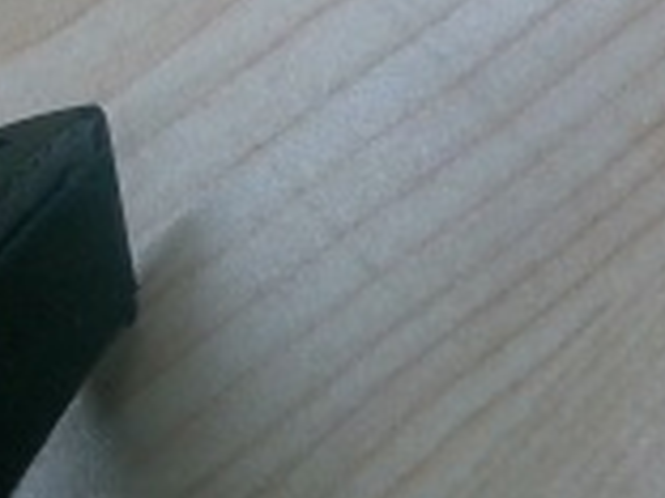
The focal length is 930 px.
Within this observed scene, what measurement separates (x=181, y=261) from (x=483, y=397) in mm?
35

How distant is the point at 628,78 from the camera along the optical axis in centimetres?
10.1

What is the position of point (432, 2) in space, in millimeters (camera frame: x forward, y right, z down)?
(108, 12, -29)

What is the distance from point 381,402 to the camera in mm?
96

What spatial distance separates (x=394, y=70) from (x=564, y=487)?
49mm

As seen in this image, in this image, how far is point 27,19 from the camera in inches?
4.56

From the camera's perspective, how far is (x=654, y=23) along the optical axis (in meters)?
0.10

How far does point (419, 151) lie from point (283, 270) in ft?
0.06

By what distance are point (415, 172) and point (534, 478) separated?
35 mm

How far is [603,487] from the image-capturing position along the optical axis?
90mm

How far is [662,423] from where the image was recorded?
91 millimetres

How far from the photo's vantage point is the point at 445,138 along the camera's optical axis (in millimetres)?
103

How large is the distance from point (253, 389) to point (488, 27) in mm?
48

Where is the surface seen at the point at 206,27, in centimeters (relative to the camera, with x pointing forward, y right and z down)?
(11.2, -1.4, -2.6)

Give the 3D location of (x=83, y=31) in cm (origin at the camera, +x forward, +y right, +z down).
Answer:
(11.4, -2.9, -2.6)

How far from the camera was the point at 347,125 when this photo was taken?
0.10 meters

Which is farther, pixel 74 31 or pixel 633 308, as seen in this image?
pixel 74 31

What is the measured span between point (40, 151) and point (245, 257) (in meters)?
0.03

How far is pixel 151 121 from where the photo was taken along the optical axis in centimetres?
10.9
